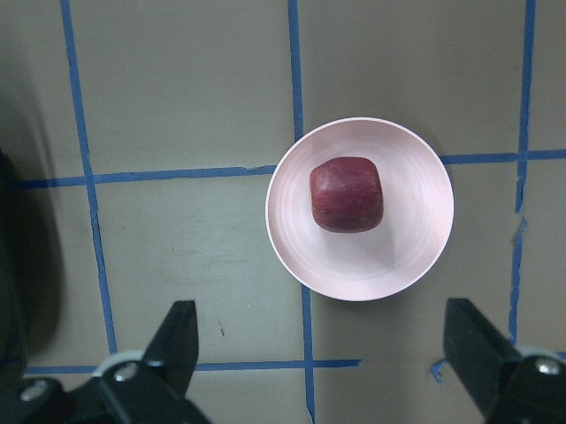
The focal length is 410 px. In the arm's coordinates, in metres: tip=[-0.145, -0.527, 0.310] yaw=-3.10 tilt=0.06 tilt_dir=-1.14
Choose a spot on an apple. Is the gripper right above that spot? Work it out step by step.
Apple: at (346, 195)
Where the gripper would land: (313, 212)
Gap right in the image ~ 0.030 m
Gap up in the image ~ 0.017 m
Image right, in the arm's axes = (cos(yaw), sin(yaw)) = (cos(-3.10), sin(-3.10)) = (-0.999, -0.042)
Image up, in the arm's axes = (-sin(yaw), cos(yaw)) = (0.042, -0.999)
Move = gap right * image right + gap up * image up = 0.030 * (-0.999, -0.042) + 0.017 * (0.042, -0.999) = (-0.029, -0.018) m
New position = tip + move = (-0.145, -0.527) + (-0.029, -0.018) = (-0.174, -0.545) m
Length of the move = sqrt((-0.029)**2 + (-0.018)**2) = 0.034 m
Lined up (within 0.02 m)? 0.034 >= 0.02, so no
